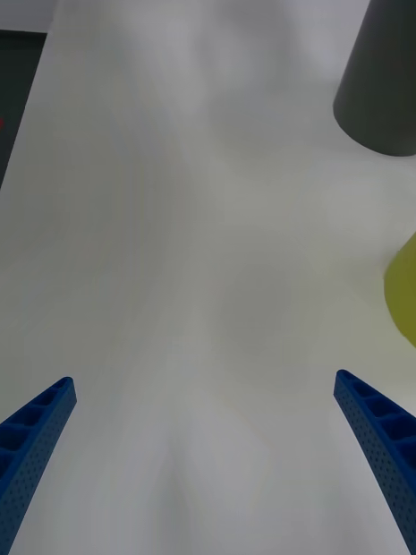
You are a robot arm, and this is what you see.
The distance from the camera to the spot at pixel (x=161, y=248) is 39.1 cm.
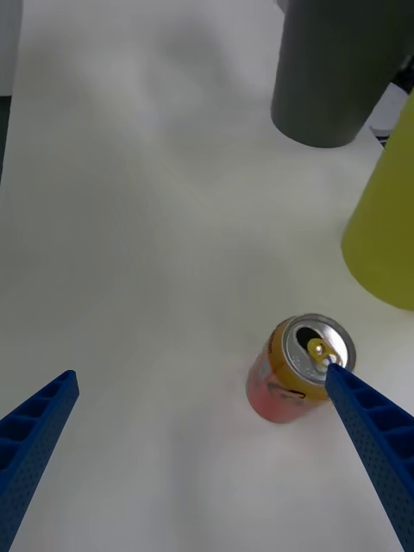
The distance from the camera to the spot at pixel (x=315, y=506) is 30.3 cm.
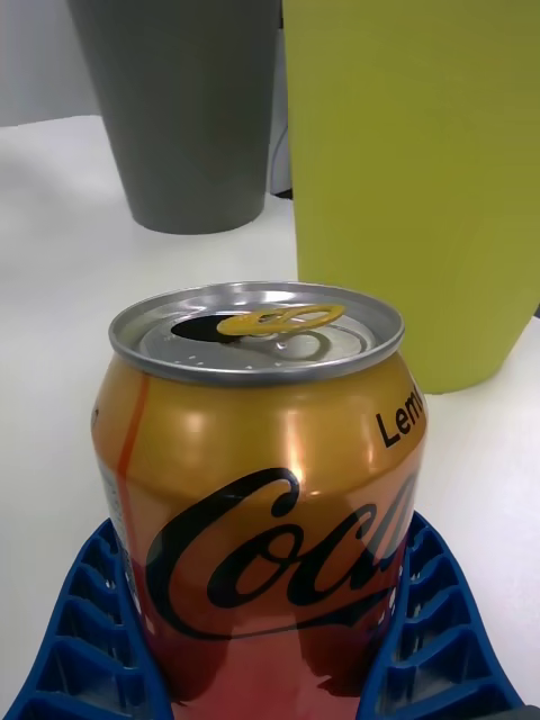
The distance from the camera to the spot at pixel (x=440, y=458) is 26.7 cm.
